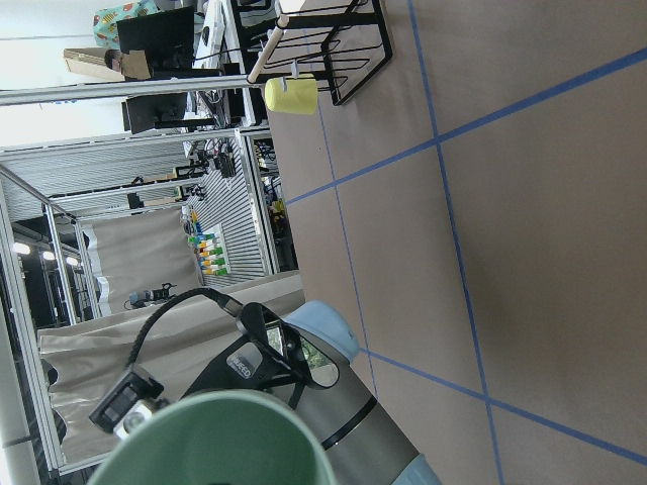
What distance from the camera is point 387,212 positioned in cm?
88.2

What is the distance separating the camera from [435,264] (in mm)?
772

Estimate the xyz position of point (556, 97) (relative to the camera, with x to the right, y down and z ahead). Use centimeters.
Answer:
(24.9, -15.3, 49.7)

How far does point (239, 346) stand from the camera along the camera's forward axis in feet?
1.276

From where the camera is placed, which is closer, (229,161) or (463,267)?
(463,267)

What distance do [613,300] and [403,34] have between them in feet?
1.586

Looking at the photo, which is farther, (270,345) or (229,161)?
(229,161)

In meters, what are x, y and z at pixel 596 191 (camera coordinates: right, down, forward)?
(0.280, -0.051, 0.477)

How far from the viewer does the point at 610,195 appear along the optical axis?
1.524 feet

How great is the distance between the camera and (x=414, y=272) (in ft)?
2.749

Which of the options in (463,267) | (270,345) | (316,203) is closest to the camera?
(270,345)

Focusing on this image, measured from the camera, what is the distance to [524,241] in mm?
582

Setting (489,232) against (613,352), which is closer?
(613,352)

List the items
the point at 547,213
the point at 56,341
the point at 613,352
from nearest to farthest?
the point at 613,352, the point at 547,213, the point at 56,341

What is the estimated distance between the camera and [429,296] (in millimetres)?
812

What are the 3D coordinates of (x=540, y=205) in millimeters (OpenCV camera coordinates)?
(254, -41, 547)

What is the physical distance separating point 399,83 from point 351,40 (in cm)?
17.9

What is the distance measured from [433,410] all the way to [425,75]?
59.8 cm

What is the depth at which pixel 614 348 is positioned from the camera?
49.5 cm

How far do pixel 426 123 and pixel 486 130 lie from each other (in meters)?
0.132

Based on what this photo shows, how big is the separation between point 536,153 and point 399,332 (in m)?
0.501

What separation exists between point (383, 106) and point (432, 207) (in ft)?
0.684

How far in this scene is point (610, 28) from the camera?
0.430 metres
